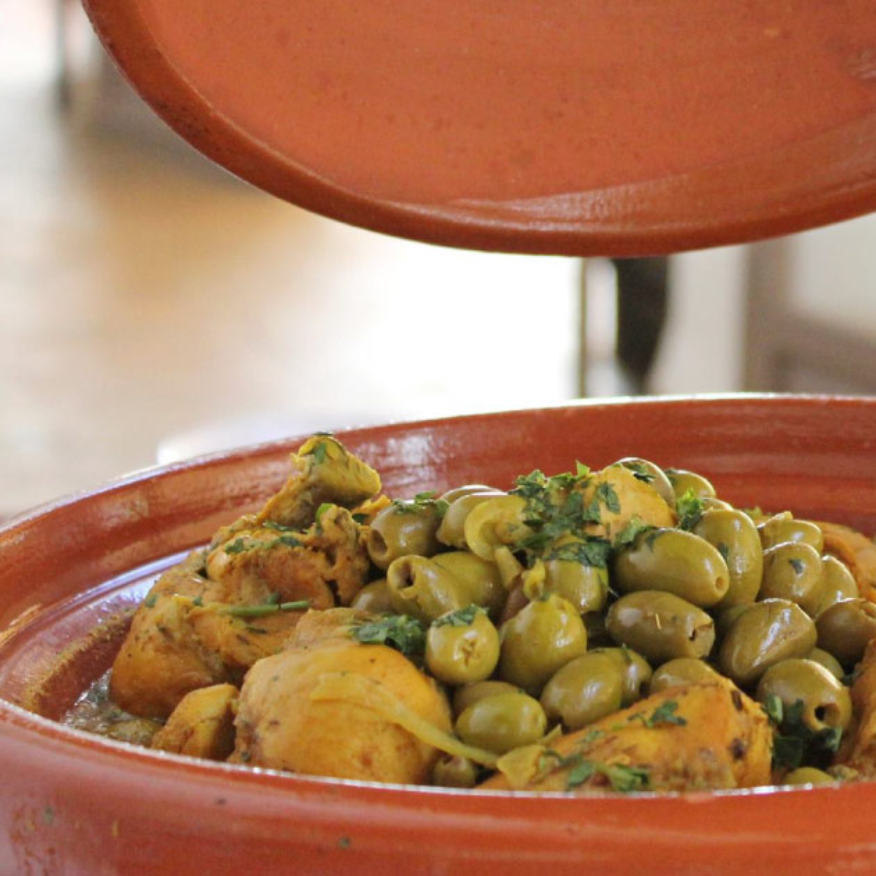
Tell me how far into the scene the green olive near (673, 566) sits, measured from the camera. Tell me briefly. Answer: It's 65.1 cm away.
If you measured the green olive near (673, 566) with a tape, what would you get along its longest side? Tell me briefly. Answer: My estimate is 2.7 cm.
